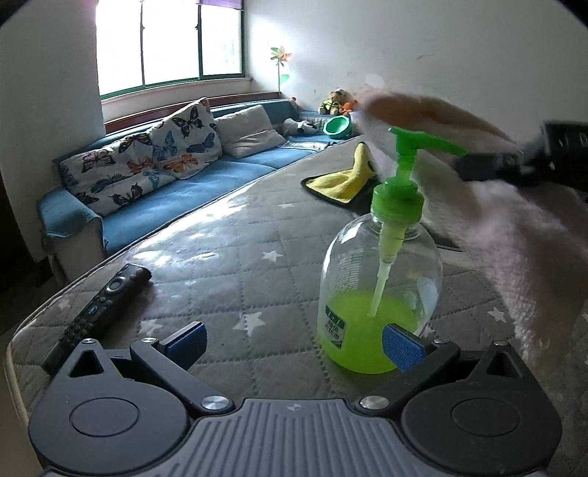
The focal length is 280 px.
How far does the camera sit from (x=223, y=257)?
0.308m

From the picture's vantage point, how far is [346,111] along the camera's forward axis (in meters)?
2.341

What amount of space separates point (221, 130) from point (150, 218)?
1.081 m

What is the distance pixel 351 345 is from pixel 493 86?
8.573ft

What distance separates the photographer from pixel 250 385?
0.590 ft

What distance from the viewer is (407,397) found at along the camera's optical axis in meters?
0.061

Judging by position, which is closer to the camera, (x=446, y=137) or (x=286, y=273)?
(x=446, y=137)

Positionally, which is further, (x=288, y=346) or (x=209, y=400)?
(x=288, y=346)

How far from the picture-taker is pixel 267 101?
2.325 metres

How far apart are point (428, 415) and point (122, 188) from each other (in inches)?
60.66

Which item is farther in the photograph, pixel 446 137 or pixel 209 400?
pixel 446 137

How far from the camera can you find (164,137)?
144.9 cm

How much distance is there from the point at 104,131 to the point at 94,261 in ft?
3.599

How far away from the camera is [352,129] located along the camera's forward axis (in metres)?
2.187

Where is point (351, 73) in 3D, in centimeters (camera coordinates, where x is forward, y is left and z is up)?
(219.9, -53.1, 184.2)

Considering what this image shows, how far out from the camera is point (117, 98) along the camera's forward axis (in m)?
1.640

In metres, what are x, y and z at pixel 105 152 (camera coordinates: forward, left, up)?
(1.155, 1.079, 0.605)

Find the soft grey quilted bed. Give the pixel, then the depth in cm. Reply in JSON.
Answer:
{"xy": [228, 250], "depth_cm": 31.9}
